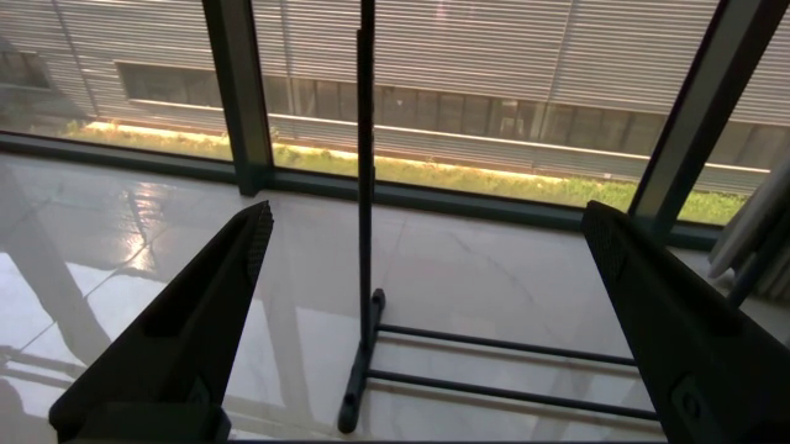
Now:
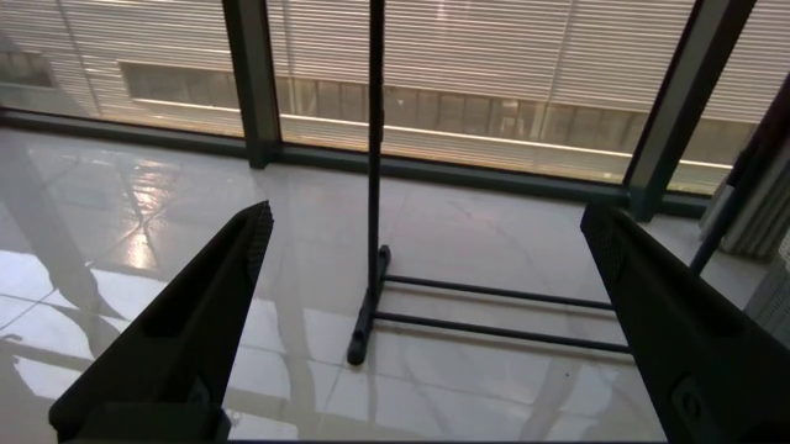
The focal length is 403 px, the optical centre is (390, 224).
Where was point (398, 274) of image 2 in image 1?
[392, 323]
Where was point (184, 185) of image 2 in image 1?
[172, 218]
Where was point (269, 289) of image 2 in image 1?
[255, 341]
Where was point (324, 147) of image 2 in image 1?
[317, 170]
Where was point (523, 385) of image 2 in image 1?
out of view
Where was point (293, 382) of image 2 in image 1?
out of view
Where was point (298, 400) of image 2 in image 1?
out of view
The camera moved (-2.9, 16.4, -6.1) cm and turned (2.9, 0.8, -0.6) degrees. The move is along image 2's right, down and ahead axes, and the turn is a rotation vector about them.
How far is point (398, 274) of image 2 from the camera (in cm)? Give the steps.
Match in image 1: (392, 323)
Lens distortion: small
With the camera's turn undone = (392, 323) rotated by (-2.9, -0.8, 0.6) degrees = (385, 345)
Shift in y = 345 − 274 = 71 px
Pixels from centre = 345 − 224 = 121 px
Depth = (focal length × move down − pixels from centre × move ahead) / shift = (403 × 16.4 − 121 × (-6.1)) / 71 = (6609.2 − (-738.1)) / 71 = 7347.3 / 71 = 103.5 cm
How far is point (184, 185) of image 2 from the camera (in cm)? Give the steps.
Match in image 1: (172, 218)
Lens distortion: small
With the camera's turn undone = (172, 218) rotated by (-2.9, -0.8, 0.6) degrees = (165, 236)
Shift in y = 236 − 185 = 51 px
Pixels from centre = 236 − 224 = 12 px
Depth = (focal length × move down − pixels from centre × move ahead) / shift = (403 × 16.4 − 12 × (-6.1)) / 51 = (6609.2 − (-73.2)) / 51 = 6682.4 / 51 = 131.0 cm
